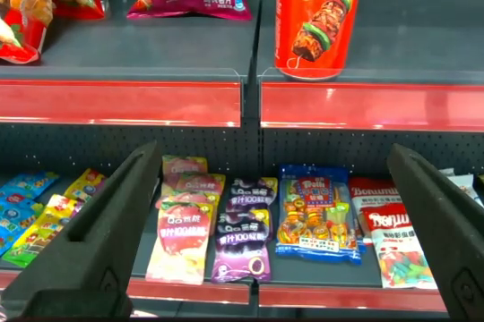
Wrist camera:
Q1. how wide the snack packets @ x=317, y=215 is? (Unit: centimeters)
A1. It measures about 15.1 cm.

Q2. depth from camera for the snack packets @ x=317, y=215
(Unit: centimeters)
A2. I'd say 60.7 cm.

